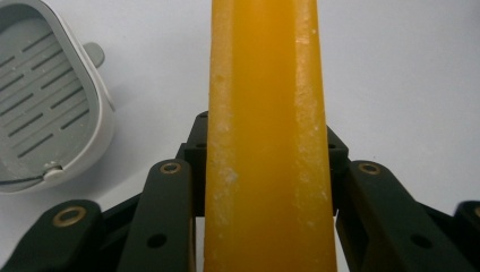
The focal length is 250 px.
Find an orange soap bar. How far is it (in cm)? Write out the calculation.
Position in the image: (266, 136)
Edge pixels: (207, 136), (326, 136)
Span in the image = 326 − 207 = 119 px
Actual span ≈ 3.6 cm
Distance = focal length × actual span / span in the image = 250 × 3.6 / 119 = 7.6 cm
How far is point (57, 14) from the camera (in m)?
0.159
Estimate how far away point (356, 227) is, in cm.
7.2
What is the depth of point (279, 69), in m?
0.076
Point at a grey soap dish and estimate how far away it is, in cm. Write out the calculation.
Position in the image: (39, 96)
Edge pixels: (57, 15), (57, 185)
Span in the image = 185 − 15 = 170 px
Actual span ≈ 10.8 cm
Distance = focal length × actual span / span in the image = 250 × 10.8 / 170 = 15.9 cm
